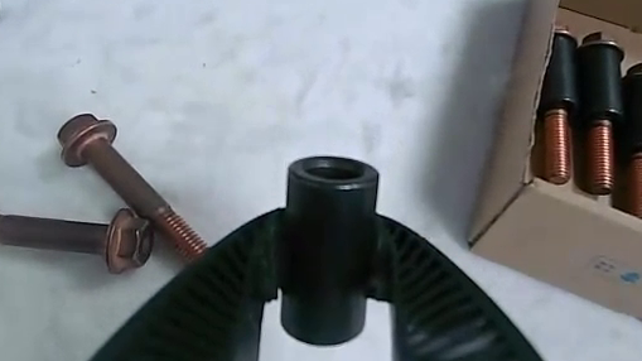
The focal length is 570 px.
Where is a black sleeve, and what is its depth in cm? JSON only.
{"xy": [332, 189], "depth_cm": 11.6}
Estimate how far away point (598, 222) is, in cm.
16.4
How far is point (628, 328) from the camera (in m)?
0.197
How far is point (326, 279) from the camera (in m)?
0.121
